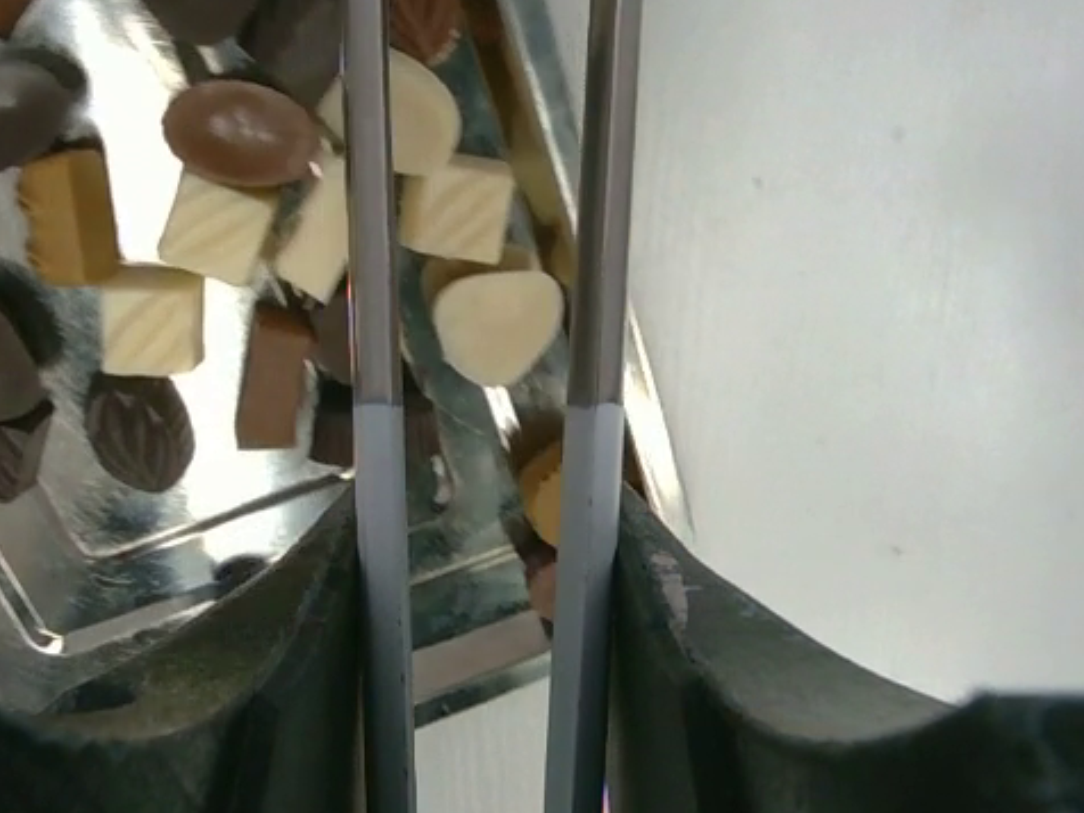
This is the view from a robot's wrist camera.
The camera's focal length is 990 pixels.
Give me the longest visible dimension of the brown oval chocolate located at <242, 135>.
about 3.5 centimetres
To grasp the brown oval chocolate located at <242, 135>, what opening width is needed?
about 2.4 centimetres
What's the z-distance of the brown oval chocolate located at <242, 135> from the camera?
about 23.0 centimetres
